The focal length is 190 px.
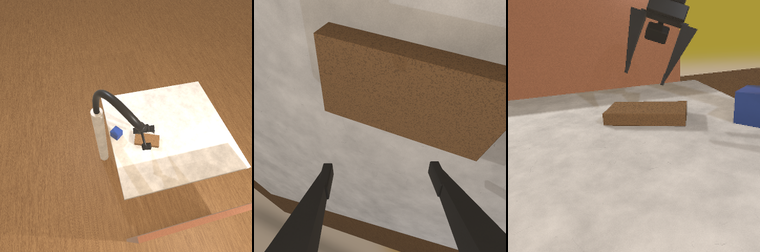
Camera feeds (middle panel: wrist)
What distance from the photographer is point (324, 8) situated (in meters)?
0.16

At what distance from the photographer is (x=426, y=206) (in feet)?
1.12

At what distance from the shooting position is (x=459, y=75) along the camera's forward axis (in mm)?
133

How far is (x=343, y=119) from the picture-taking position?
247 millimetres

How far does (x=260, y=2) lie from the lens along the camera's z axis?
171 millimetres

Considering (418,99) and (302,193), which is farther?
(302,193)

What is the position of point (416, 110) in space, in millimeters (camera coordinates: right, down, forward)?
(30, -12, 166)

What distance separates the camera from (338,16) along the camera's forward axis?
0.16 meters

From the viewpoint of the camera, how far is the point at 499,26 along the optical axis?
0.426ft

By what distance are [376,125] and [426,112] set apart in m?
0.05

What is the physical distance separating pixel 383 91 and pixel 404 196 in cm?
24.0

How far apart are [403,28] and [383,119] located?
0.08 m

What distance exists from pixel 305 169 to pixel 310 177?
0.121ft

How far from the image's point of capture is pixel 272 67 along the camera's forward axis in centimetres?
22.3

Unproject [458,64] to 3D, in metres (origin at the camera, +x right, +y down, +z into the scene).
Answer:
(0.054, -0.042, 0.137)

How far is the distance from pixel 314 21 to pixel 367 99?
0.265 ft

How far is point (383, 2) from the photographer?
0.14 metres

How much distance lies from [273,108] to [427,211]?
316mm

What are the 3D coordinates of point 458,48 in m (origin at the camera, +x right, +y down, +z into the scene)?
(0.057, -0.056, 0.146)
